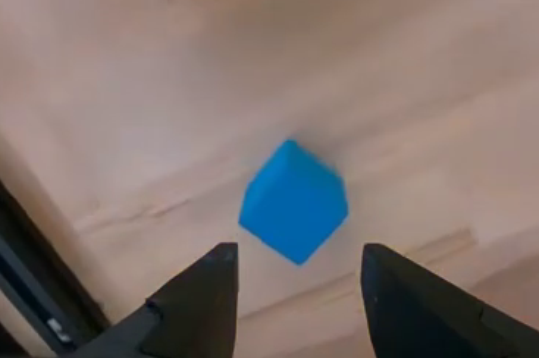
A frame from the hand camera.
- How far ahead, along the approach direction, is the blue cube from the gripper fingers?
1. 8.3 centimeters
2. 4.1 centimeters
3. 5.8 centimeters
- 3.
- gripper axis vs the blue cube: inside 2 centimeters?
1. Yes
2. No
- 1.
